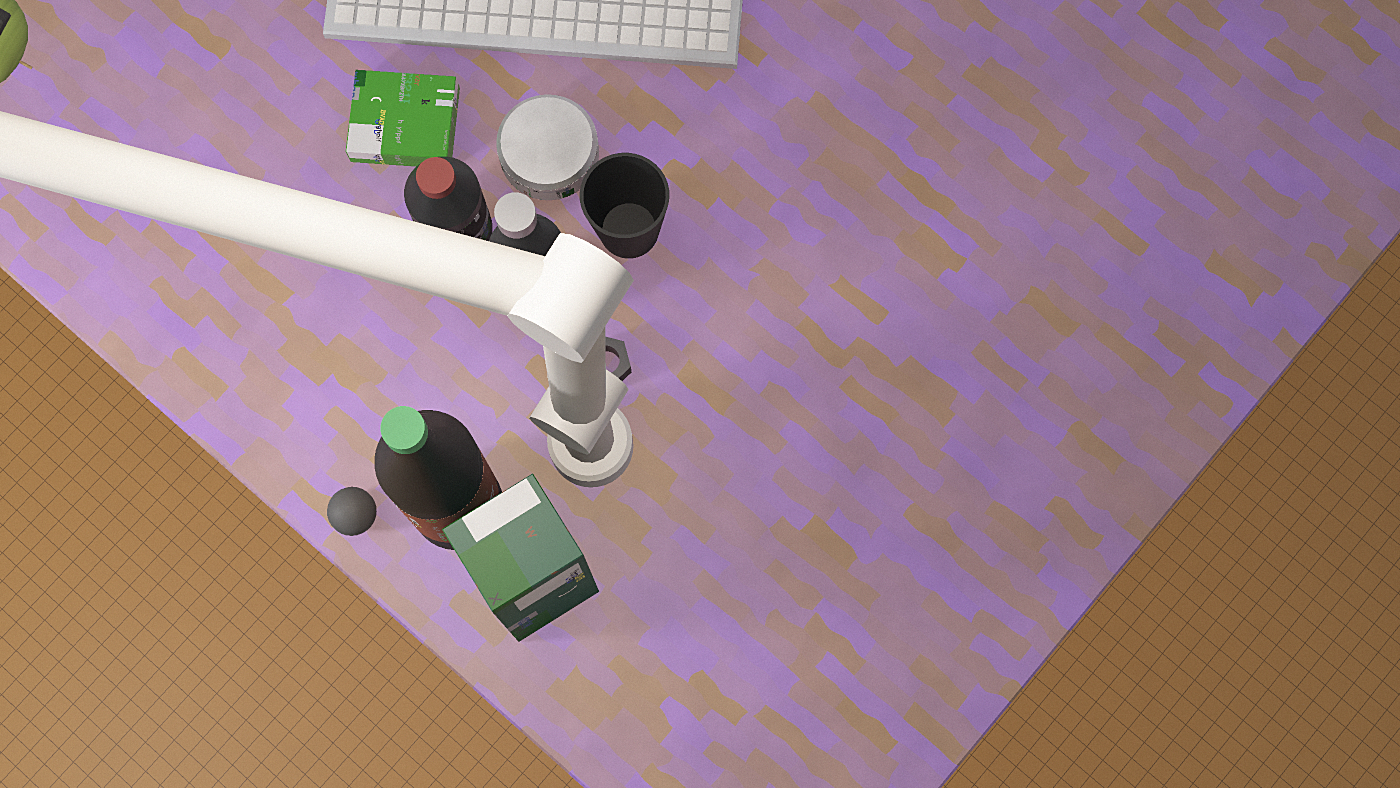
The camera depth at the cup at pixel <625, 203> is 172 centimetres.
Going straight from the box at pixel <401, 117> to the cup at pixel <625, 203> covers 20 centimetres.
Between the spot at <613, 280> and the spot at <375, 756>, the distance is 122 centimetres.
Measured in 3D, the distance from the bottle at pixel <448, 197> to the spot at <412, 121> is 14 centimetres.
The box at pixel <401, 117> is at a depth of 172 centimetres.
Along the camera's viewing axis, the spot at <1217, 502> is 232 centimetres out.
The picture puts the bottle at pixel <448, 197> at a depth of 161 centimetres.
